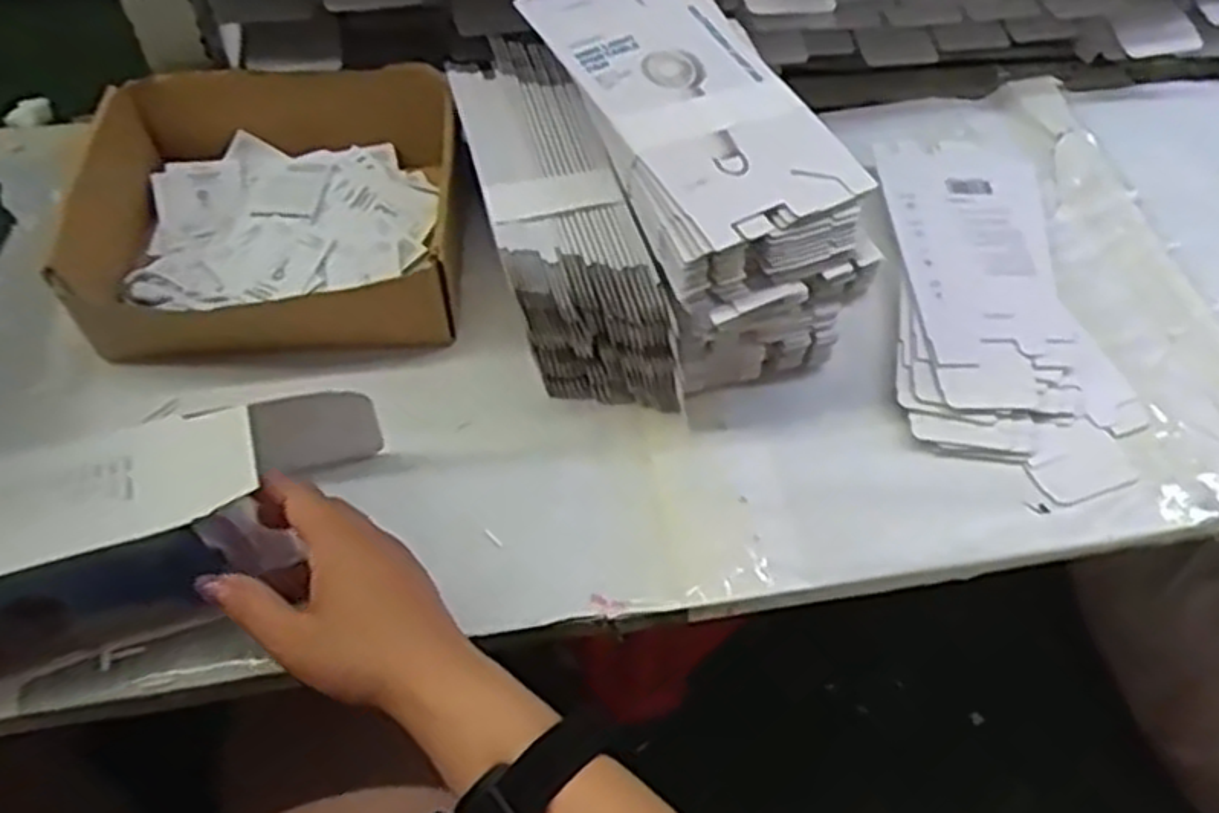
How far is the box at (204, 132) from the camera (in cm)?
60.5
